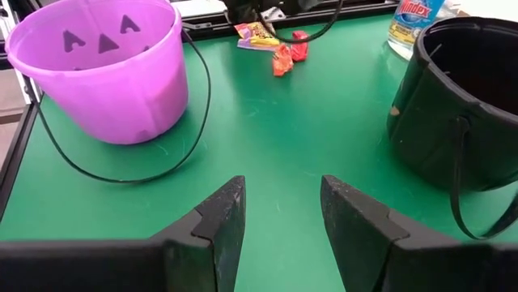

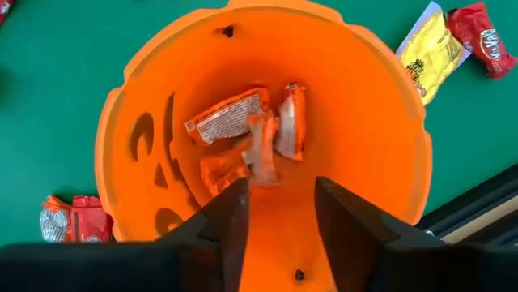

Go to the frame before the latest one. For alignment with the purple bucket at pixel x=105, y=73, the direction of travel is left.
